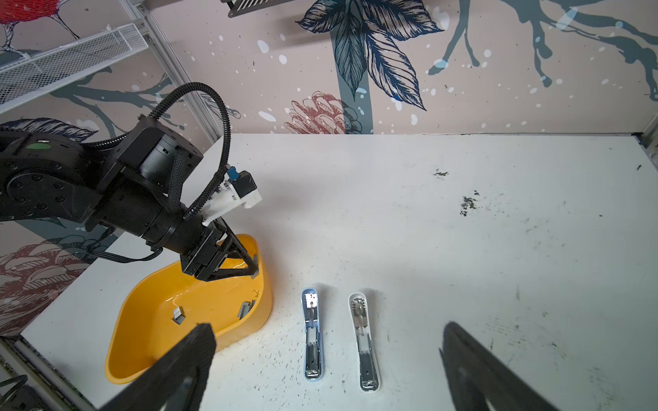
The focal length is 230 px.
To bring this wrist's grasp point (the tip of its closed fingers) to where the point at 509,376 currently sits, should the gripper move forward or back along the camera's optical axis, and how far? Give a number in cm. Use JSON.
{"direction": "back", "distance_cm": 2.7}

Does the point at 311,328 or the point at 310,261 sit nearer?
the point at 311,328

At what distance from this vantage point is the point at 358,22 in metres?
0.525

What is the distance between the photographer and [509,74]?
48.6 cm

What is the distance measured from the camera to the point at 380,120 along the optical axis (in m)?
0.658

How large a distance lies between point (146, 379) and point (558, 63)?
0.694 meters

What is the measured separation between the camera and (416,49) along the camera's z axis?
520 millimetres

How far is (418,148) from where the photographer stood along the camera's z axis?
22.67 inches

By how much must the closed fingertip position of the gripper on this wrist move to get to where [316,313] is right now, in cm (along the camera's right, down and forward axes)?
(-1.6, 10.8, 25.7)

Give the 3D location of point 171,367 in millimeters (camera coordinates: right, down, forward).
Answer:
(-47, 47, 70)

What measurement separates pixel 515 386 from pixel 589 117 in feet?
2.242

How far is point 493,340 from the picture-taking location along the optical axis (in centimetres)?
29.7

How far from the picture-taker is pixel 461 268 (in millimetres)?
364

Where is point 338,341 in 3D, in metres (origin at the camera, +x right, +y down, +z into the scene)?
(0.016, 0.191, 0.339)

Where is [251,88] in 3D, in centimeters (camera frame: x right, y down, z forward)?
(-24.6, -34.1, 74.1)

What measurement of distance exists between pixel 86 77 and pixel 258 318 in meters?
0.736

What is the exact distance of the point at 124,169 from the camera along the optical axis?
249 mm

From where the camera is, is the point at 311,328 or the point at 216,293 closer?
the point at 311,328

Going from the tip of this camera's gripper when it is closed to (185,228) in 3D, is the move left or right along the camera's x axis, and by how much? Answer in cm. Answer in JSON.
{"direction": "left", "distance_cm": 18.6}

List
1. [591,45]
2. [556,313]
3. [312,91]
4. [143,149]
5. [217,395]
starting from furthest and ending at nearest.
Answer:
1. [312,91]
2. [591,45]
3. [217,395]
4. [556,313]
5. [143,149]

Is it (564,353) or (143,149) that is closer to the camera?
(143,149)

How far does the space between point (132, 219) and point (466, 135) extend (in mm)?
661

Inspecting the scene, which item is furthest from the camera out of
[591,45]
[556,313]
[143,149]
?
[591,45]

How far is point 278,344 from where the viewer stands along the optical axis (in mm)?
355

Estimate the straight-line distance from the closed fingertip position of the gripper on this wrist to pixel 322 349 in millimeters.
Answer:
284

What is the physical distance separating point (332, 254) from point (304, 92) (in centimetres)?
47.6

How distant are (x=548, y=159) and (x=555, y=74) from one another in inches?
6.27
